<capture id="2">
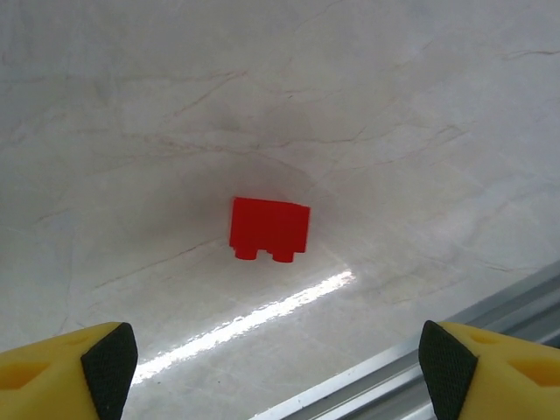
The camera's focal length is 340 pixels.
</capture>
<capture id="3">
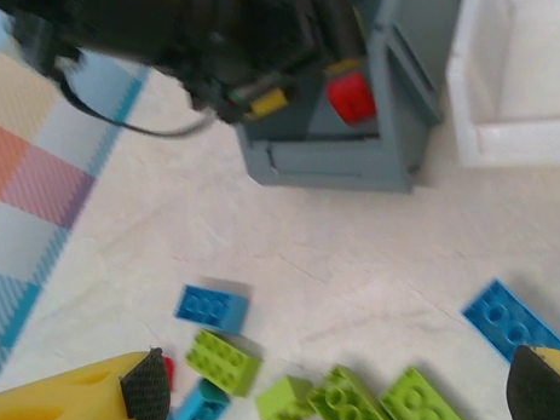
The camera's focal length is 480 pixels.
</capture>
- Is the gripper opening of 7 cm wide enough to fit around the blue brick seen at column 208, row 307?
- yep
